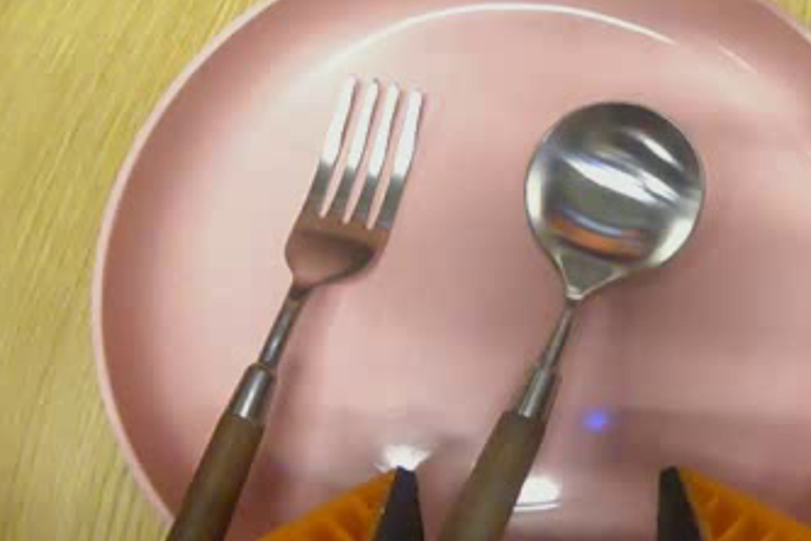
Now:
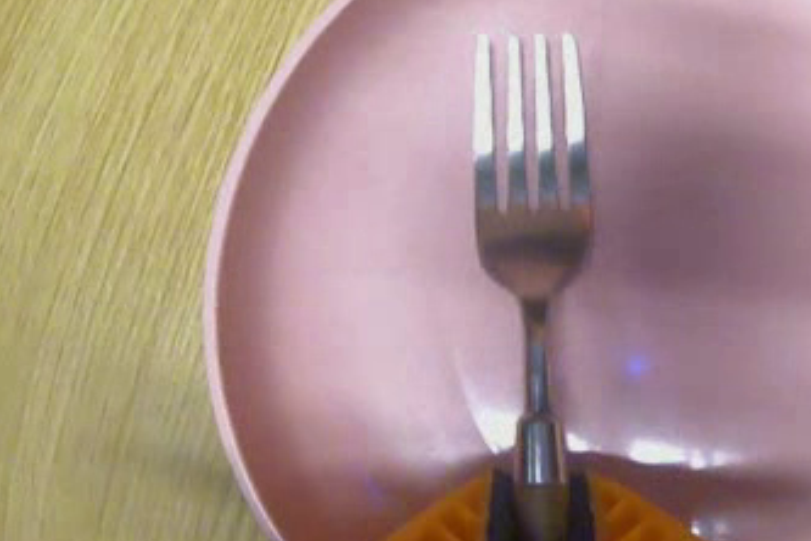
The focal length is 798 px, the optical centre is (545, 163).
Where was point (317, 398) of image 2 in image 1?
[190, 386]
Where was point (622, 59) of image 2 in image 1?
[452, 94]
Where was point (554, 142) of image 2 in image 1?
[381, 165]
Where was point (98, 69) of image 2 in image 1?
[36, 102]
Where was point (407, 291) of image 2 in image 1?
[261, 283]
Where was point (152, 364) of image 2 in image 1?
[60, 353]
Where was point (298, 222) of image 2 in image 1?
[176, 225]
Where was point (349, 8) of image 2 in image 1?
[219, 55]
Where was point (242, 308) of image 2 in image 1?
[127, 290]
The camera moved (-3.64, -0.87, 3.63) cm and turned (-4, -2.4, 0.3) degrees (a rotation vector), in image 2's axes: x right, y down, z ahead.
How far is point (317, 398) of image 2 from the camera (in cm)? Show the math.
In image 1: (190, 386)
Lens distortion: too large to triangulate
Depth ≈ 15.2 cm
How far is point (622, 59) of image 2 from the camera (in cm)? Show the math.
In image 1: (452, 94)
Lens distortion: too large to triangulate
Depth ≈ 18.0 cm
